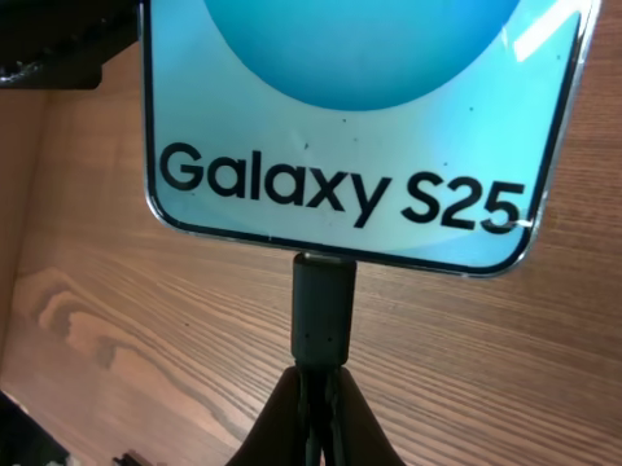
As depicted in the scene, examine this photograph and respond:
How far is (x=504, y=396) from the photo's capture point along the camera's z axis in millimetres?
289

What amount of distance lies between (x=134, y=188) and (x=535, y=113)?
22.75 inches

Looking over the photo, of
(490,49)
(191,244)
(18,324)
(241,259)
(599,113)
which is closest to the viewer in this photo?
(490,49)

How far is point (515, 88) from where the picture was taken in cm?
6.2

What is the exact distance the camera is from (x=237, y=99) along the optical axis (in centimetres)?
7.0

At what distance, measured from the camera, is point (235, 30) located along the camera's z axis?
0.067 meters

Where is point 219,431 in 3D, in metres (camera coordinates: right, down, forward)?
(-0.094, 0.206, 0.436)

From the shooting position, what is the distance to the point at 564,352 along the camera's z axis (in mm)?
272

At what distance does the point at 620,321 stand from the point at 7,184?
850mm

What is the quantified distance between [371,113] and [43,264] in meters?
0.771

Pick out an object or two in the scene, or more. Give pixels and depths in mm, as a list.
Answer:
- charger (323, 304): 83 mm

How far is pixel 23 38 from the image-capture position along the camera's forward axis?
0.075m

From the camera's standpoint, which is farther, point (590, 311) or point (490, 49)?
point (590, 311)

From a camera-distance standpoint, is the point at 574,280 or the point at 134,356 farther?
the point at 134,356

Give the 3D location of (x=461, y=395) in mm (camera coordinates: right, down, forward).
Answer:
(111, 119, 305)

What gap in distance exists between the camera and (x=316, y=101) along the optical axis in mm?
68

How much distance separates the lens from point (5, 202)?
714mm

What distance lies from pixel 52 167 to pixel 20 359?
0.325 m
